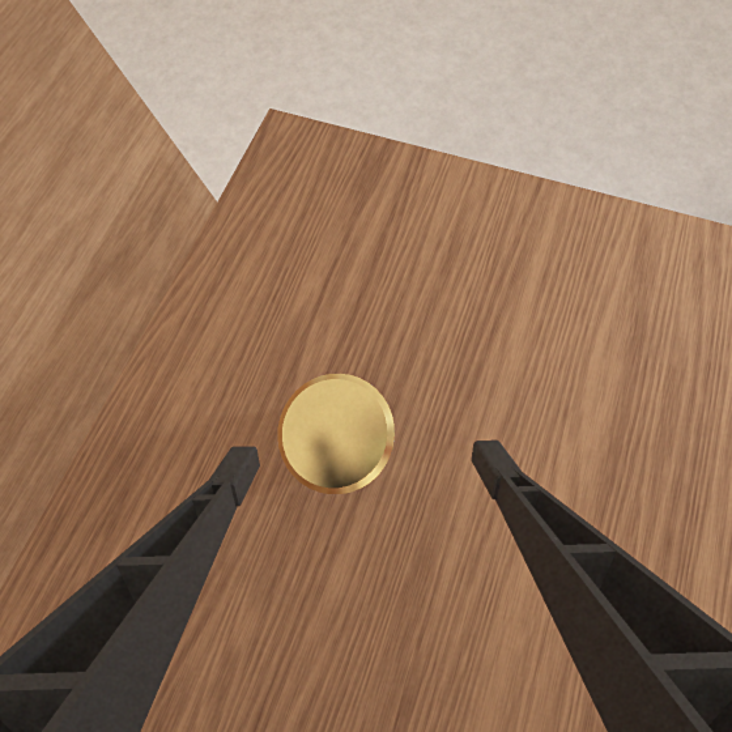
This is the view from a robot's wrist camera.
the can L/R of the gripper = left
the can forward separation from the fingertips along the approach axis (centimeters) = 4.9
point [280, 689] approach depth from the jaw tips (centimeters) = 4.1
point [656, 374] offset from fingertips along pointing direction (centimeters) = 16.1
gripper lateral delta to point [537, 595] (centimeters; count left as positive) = -14.6
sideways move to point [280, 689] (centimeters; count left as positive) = 7.0
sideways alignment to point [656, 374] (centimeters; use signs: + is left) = -28.0
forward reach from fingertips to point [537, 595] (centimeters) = 6.8
